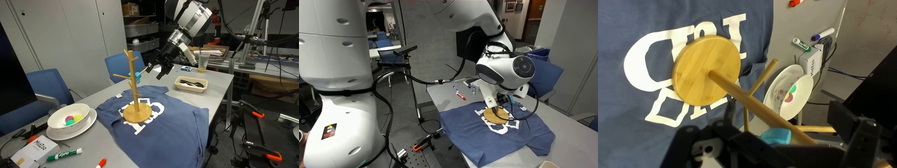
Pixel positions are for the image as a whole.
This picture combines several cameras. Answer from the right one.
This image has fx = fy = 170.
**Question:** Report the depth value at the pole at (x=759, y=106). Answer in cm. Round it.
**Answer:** 28 cm

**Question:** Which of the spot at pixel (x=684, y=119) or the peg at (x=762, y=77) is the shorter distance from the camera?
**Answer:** the peg at (x=762, y=77)

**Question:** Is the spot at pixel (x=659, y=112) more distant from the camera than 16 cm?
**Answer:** yes

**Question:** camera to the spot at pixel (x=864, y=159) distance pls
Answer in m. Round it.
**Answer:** 0.08 m

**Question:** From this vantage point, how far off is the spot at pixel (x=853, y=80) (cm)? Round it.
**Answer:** 122 cm

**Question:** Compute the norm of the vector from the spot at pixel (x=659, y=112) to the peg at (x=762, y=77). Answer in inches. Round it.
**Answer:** 9 in

